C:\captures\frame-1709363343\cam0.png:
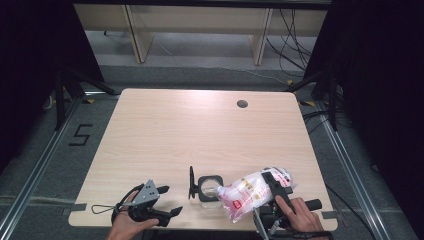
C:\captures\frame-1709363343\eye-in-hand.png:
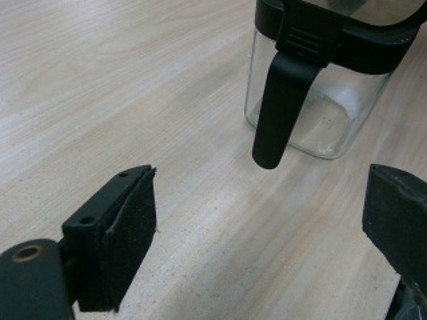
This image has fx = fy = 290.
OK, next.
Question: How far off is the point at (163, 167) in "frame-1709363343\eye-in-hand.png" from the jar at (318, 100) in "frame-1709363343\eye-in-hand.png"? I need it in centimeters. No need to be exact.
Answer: 10 cm

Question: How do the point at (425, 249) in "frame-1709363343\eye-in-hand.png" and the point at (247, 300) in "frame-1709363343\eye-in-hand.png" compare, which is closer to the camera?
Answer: The point at (425, 249) in "frame-1709363343\eye-in-hand.png"

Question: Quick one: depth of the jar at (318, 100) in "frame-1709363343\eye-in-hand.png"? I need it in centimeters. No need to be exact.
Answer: 15 cm

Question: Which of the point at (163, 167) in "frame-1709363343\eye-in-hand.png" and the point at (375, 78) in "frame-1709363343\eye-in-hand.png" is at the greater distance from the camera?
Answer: The point at (163, 167) in "frame-1709363343\eye-in-hand.png"

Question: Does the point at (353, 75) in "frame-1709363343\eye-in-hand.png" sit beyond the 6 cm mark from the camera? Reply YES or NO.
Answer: YES

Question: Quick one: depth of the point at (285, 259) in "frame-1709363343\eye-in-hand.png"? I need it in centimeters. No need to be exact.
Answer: 14 cm

